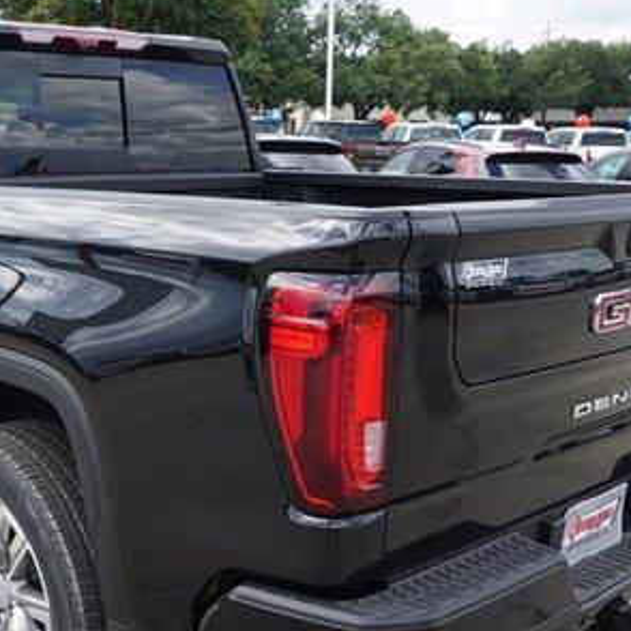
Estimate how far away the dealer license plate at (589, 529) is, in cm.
273.0
